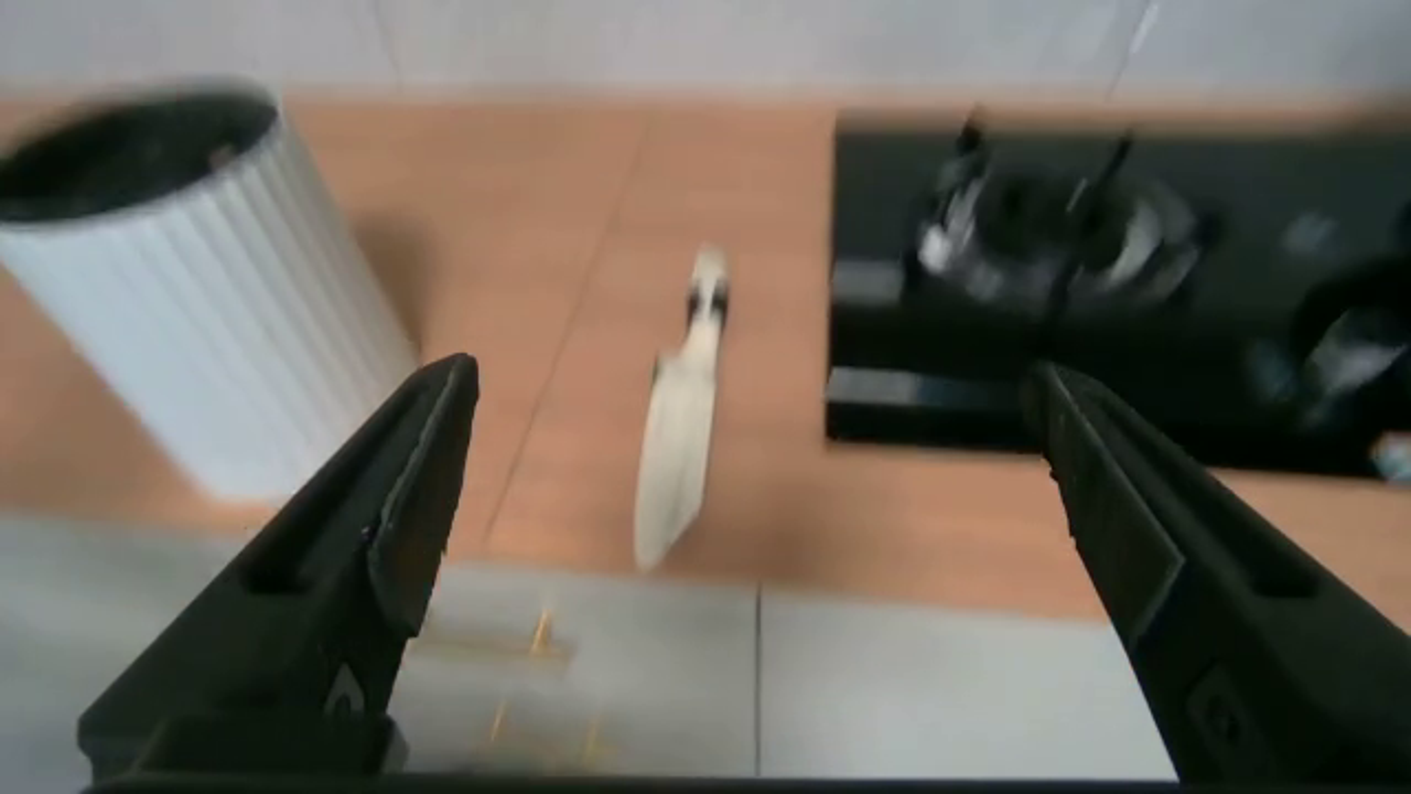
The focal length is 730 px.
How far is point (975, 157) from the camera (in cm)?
63.5
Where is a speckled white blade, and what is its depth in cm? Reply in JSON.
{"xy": [677, 431], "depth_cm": 44.5}
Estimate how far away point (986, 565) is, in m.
0.393
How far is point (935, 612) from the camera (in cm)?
37.8
